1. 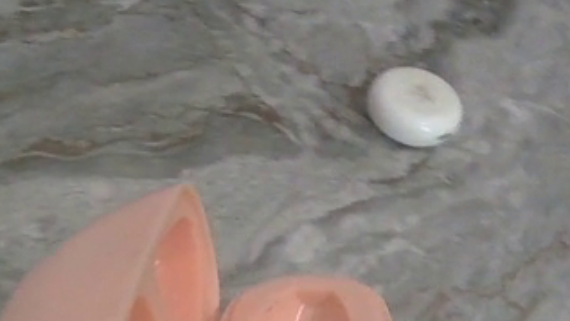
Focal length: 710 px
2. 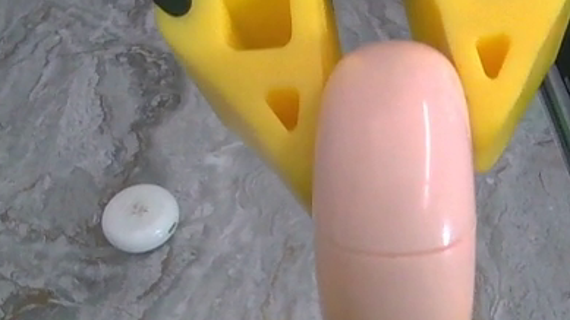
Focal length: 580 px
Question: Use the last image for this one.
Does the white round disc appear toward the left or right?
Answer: Left.

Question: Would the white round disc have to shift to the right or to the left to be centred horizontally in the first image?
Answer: Left.

